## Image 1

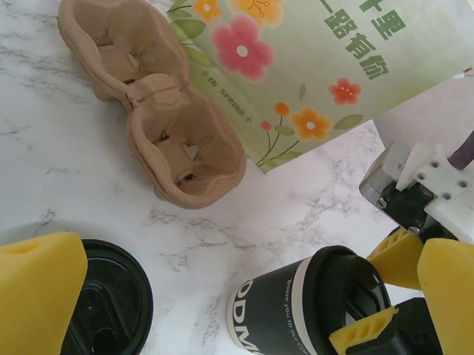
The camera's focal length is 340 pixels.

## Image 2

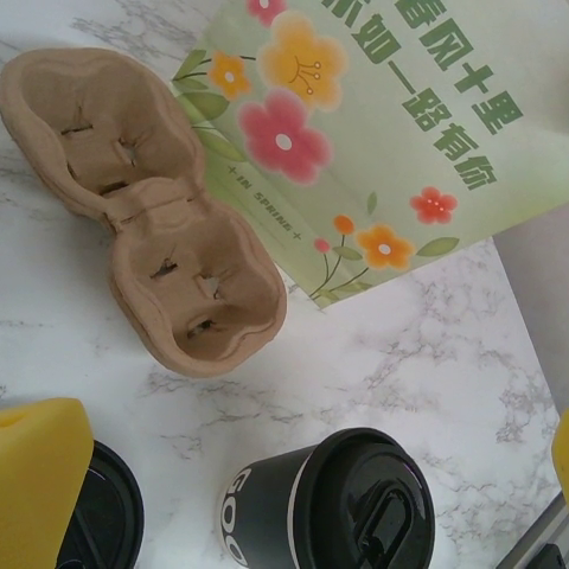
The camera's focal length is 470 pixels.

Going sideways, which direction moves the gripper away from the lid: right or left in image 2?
left
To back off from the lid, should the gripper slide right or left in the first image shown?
right
